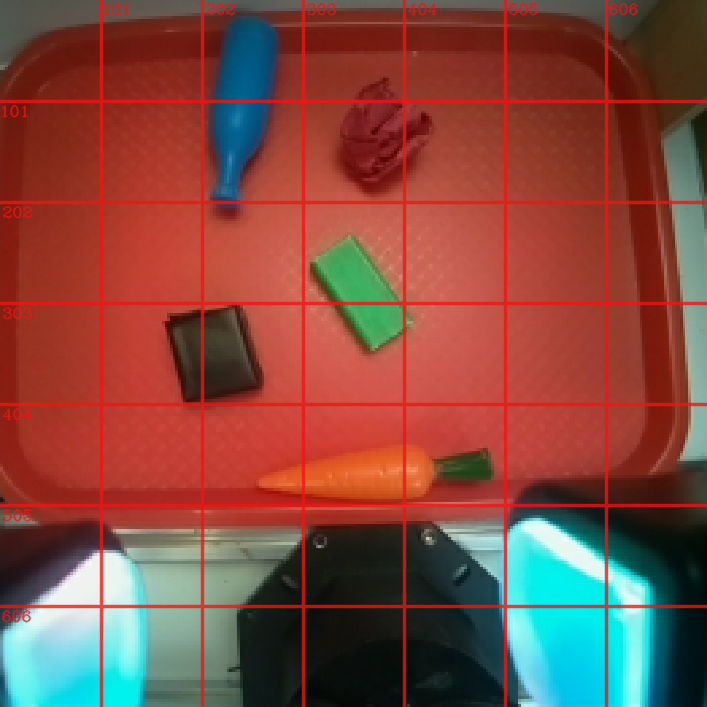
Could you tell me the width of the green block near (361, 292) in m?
Roughly 0.032 m
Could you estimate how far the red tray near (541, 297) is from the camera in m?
Roughly 0.296 m
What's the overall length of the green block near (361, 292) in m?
Roughly 0.064 m
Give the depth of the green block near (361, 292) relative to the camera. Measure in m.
Roughly 0.283 m
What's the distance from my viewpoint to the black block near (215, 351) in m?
Roughly 0.274 m
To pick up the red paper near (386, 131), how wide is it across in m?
Roughly 0.045 m
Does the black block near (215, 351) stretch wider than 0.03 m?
Yes
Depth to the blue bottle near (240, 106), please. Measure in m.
Roughly 0.278 m
